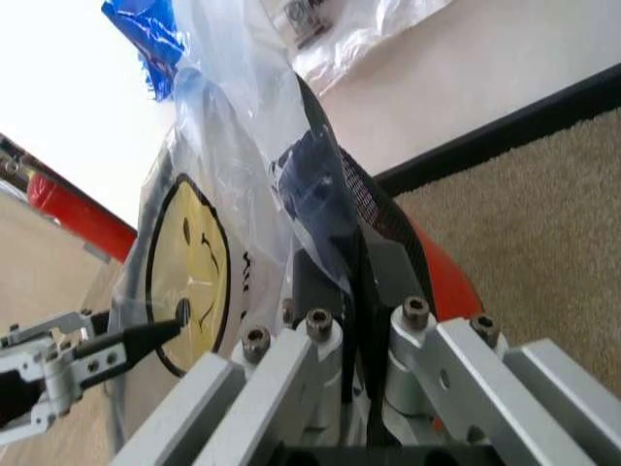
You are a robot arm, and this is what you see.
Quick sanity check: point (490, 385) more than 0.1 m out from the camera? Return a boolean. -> False
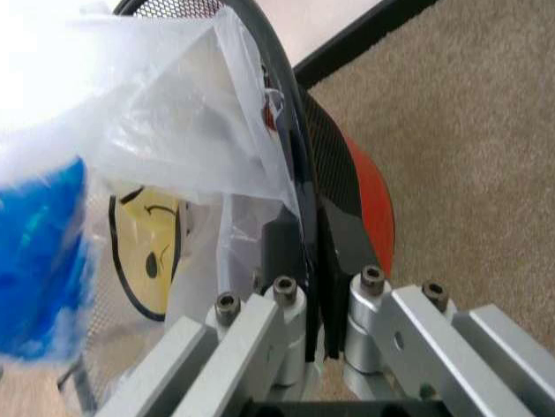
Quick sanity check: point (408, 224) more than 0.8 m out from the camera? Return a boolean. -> False
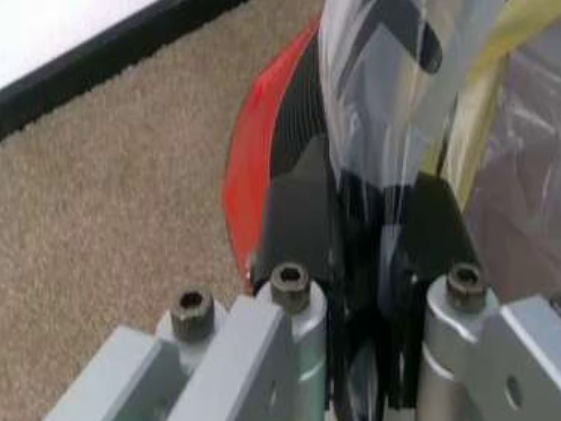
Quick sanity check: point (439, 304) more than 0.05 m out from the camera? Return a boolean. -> True
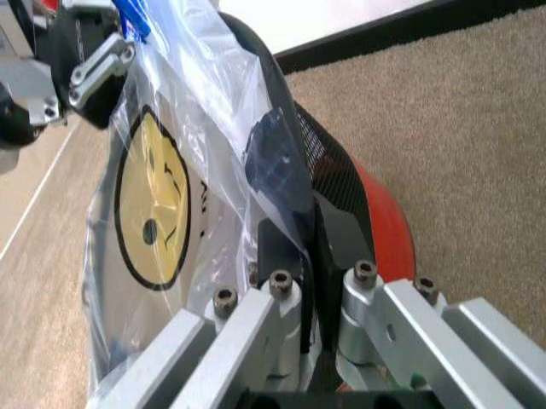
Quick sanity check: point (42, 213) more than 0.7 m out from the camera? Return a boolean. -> True
